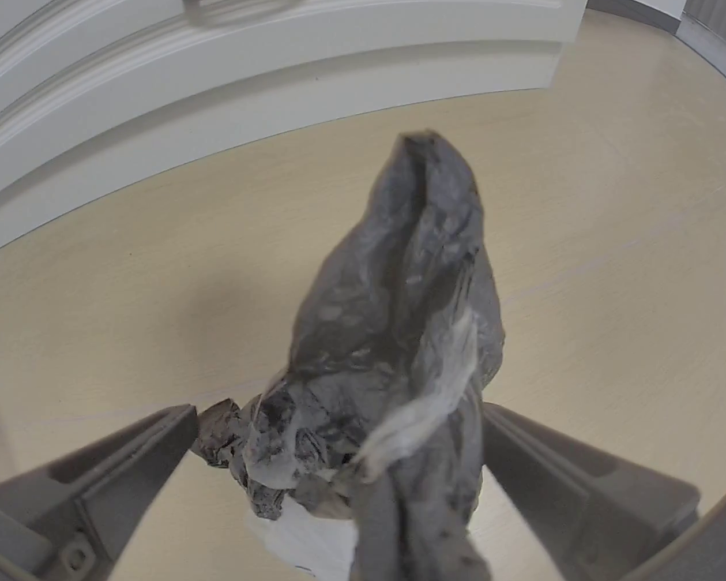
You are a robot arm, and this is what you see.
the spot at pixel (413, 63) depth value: 267 mm.
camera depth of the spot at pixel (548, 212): 262 mm.
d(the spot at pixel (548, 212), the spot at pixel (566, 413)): 180 mm.
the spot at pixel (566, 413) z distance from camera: 188 mm.
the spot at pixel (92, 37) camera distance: 125 mm.
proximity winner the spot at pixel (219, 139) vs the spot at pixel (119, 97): The spot at pixel (119, 97).
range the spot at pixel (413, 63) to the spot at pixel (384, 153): 108 mm.
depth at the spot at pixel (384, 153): 290 mm.
